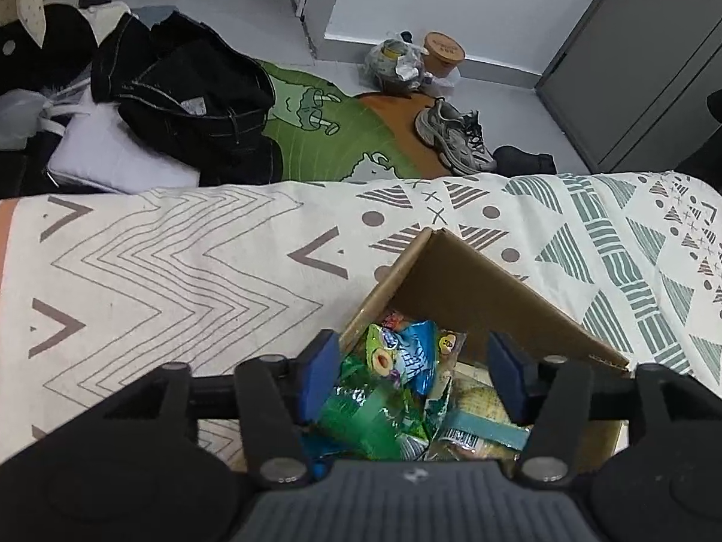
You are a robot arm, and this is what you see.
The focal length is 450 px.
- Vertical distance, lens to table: 27.2 centimeters.
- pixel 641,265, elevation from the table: 0.0 centimeters.
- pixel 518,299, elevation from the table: 8.2 centimeters.
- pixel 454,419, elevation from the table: 5.1 centimeters.
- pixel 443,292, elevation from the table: 4.8 centimeters.
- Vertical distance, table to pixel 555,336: 7.9 centimeters.
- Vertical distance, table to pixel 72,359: 0.0 centimeters.
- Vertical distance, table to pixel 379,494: 21.0 centimeters.
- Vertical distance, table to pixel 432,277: 5.4 centimeters.
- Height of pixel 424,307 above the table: 2.6 centimeters.
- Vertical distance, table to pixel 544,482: 21.7 centimeters.
